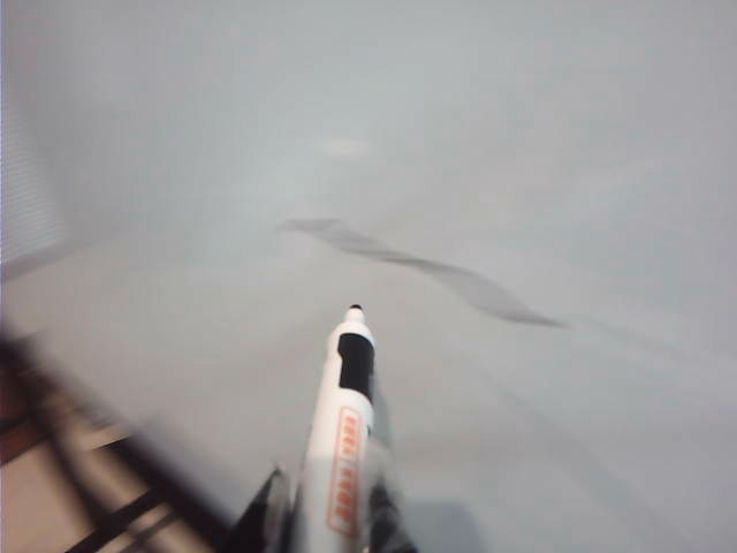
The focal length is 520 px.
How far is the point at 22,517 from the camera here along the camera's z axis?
119.9cm

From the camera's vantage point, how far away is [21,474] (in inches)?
51.81

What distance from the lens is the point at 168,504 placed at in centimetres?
54.1

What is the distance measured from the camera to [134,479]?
565 mm

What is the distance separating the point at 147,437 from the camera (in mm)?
536

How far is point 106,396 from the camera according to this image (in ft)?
1.89

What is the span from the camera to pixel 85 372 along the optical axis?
59.2 centimetres
